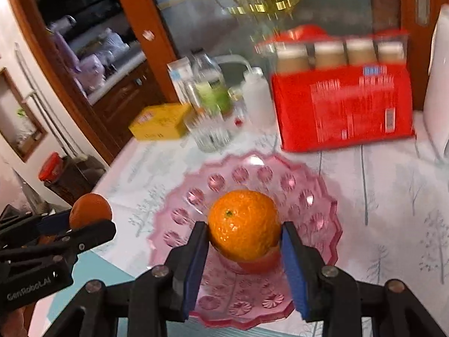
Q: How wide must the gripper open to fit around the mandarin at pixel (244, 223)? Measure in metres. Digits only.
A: 0.035
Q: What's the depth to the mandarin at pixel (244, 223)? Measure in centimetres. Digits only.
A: 10.6
